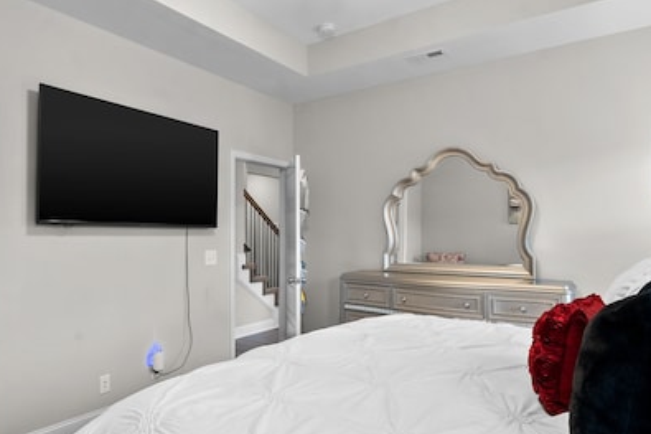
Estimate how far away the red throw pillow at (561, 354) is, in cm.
120.9
